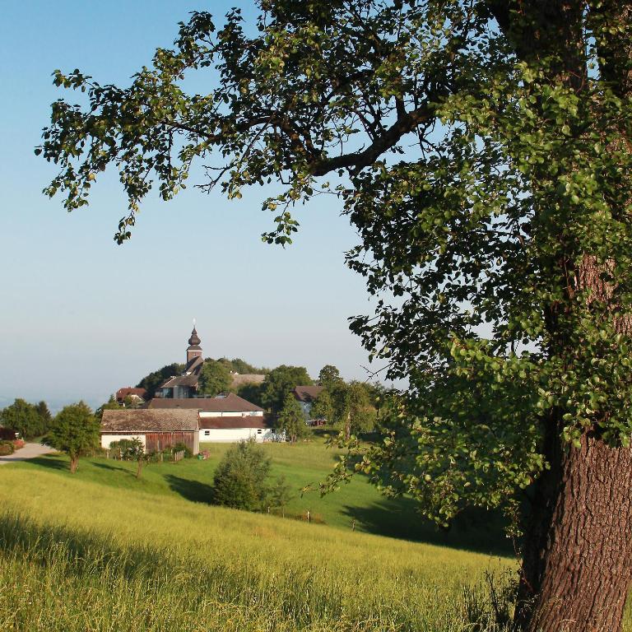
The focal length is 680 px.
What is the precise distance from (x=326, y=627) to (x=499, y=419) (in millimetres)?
2992

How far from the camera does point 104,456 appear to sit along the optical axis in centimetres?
7731

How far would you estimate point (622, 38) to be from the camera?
336 inches

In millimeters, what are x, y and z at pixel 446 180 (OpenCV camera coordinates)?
(1424, -1478, 7430)

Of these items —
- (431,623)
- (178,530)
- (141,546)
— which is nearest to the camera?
(431,623)

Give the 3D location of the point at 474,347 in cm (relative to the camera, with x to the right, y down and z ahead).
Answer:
(159, 32, 685)

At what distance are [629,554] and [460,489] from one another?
211 cm

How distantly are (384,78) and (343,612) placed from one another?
6.27 m

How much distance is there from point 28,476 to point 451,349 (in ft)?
154

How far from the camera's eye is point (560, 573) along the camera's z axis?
7.69 meters

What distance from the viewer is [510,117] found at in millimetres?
6930

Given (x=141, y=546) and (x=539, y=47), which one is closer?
(x=539, y=47)

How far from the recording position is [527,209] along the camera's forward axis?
277 inches

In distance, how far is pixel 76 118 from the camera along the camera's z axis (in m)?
8.66

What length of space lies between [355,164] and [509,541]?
144 feet

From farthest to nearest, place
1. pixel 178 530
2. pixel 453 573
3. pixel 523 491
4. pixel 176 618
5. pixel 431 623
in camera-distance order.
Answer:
pixel 178 530
pixel 453 573
pixel 523 491
pixel 431 623
pixel 176 618

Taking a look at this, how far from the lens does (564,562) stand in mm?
7688

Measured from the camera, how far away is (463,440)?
727 cm

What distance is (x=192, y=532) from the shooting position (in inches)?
1051

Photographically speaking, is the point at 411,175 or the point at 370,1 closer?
the point at 411,175

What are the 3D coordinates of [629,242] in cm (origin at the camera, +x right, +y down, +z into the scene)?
(324, -76, 705)

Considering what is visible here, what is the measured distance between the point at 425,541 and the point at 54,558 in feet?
147

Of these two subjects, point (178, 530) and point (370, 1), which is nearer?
point (370, 1)
